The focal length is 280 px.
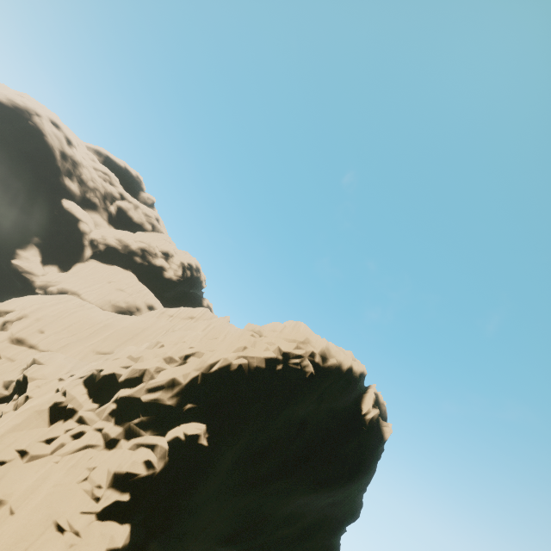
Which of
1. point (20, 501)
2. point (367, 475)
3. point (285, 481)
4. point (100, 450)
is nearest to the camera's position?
point (20, 501)

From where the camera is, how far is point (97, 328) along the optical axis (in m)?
30.1

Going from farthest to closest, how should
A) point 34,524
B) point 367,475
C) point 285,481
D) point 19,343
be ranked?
point 19,343
point 367,475
point 285,481
point 34,524

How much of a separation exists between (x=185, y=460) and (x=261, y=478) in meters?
5.71

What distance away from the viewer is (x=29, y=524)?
11.6m

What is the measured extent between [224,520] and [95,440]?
9.71 meters

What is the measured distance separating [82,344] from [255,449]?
20.5 m

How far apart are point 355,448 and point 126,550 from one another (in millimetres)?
13935

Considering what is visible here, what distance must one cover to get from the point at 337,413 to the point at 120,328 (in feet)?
83.5

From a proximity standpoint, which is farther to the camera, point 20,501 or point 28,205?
point 28,205

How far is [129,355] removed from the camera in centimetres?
1986

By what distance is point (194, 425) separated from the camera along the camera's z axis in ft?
50.6

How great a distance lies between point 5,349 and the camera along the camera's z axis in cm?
2430

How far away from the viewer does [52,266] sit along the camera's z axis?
73.6m

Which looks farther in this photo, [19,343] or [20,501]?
[19,343]

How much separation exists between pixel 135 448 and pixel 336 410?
14.0 m

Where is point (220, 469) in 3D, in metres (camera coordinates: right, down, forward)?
(-3.10, 11.02, 15.64)

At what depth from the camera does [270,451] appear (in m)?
18.0

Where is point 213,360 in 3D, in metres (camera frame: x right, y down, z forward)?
(-3.90, 5.30, 17.23)

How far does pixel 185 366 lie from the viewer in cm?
1784

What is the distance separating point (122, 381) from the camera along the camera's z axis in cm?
1812

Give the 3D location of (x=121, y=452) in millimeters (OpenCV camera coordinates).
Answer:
(-8450, 9728, 15148)
